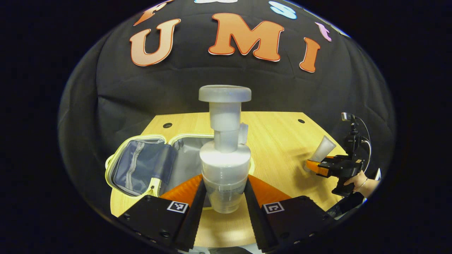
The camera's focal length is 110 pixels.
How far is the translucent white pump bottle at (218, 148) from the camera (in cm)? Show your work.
Real span: about 4.4 cm
Edge pixels: (201, 148), (249, 149)
Span in pixels = sqrt((249 - 201)^2 + (149 - 148)^2) = 48 px
Depth = focal length * real span / span in pixels = 110 * 4.4 / 48 = 10.1 cm
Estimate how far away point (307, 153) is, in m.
0.432
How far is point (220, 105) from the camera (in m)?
0.075
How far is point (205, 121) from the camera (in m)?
0.660
